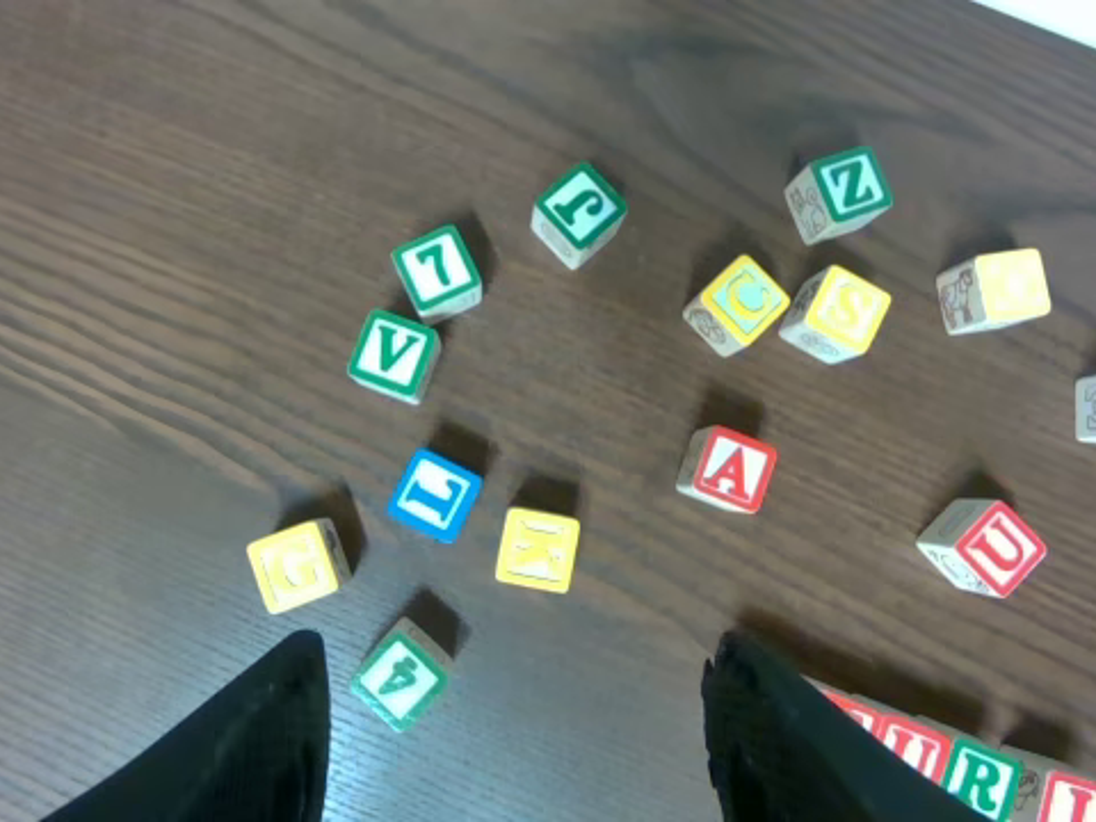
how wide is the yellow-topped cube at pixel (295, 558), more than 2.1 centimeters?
Yes
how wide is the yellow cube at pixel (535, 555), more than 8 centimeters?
No
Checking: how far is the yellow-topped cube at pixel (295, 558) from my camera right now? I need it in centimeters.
It's about 30.0 centimeters away.
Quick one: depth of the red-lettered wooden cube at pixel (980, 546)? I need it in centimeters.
Estimated at 30.9 centimeters.
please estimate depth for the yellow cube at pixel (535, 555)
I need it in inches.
That's 11.9 inches.
